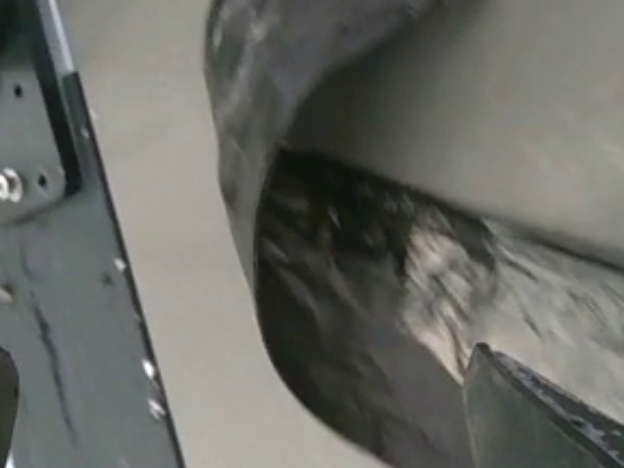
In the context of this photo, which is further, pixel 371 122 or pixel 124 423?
pixel 124 423

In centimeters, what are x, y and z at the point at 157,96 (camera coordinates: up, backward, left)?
(5.2, -32.0, 5.9)

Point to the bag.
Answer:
(523, 343)

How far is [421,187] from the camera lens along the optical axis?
25.8cm

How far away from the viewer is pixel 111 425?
0.360 meters

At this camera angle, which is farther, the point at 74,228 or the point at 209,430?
the point at 74,228

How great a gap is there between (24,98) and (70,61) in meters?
0.026

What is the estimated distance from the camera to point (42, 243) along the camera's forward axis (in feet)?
1.215

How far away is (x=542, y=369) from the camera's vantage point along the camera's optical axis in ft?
0.797

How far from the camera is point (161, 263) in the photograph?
33.3cm

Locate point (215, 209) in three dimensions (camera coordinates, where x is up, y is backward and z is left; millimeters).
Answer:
(9, -310, 36)

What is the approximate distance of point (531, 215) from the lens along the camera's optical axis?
239 millimetres

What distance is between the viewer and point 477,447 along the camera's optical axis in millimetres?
147

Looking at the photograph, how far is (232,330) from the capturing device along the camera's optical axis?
1.030 ft

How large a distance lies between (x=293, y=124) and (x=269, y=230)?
38mm

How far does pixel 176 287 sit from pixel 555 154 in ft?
0.518

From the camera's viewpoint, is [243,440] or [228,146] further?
[243,440]

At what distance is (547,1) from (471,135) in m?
0.041
